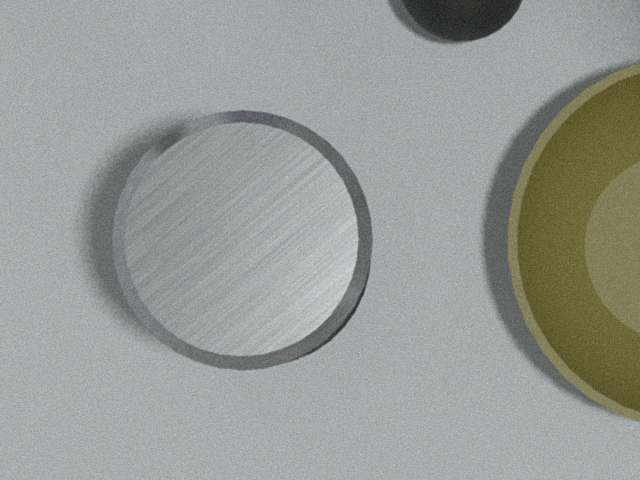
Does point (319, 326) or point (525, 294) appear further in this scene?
point (525, 294)

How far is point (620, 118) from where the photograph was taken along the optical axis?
643 millimetres

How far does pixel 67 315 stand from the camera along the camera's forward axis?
0.66m

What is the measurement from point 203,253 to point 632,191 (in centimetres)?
17.4

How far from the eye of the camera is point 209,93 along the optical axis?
664 mm

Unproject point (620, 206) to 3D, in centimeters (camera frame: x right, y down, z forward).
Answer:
(10.1, -1.1, 65.5)

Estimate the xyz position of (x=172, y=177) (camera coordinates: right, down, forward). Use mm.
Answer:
(-42, -18, 552)

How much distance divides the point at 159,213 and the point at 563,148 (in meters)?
0.15

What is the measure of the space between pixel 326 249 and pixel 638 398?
5.37 inches

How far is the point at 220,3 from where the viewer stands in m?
0.67

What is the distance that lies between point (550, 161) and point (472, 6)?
0.185 ft

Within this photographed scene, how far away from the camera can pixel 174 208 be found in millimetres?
552

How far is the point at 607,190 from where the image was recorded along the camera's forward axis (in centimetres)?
65.6

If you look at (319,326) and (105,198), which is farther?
(105,198)

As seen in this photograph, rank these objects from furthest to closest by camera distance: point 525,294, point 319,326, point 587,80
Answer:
point 587,80 > point 525,294 > point 319,326

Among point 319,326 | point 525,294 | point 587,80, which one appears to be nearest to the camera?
point 319,326

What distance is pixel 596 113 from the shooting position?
2.085 feet

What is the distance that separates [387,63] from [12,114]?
12.9cm

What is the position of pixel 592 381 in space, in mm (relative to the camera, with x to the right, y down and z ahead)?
(87, 45, 625)

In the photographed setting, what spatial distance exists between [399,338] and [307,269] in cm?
11.5

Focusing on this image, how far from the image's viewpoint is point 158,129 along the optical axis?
664 mm

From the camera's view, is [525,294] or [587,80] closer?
[525,294]

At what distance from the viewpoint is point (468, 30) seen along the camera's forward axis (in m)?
0.63
